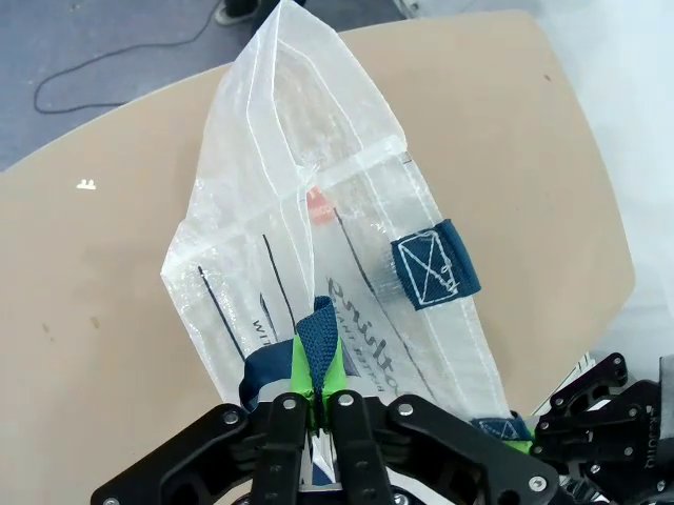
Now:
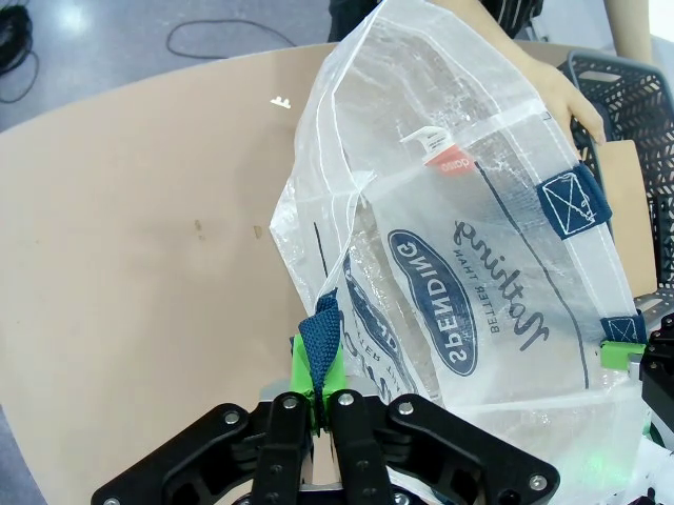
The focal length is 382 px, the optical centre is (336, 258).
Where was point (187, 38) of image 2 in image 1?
[52, 93]
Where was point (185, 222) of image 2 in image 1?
[34, 327]
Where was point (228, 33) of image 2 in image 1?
[89, 77]
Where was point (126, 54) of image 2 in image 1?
out of view
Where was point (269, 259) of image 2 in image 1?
[112, 345]
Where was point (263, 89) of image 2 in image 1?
[69, 175]
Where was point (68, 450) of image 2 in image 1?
out of view
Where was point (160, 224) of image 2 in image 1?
[16, 334]
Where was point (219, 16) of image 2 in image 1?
[79, 62]
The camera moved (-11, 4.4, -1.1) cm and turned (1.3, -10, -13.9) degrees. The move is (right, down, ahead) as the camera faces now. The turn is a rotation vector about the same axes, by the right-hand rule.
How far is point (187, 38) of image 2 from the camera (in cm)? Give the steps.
Match in image 1: (52, 93)
Lens distortion: too large to triangulate
Depth by eye ~ 118.8 cm
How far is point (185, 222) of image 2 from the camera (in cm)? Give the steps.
Match in image 1: (34, 327)
Lens distortion: too large to triangulate
Depth by eye ~ 35.5 cm
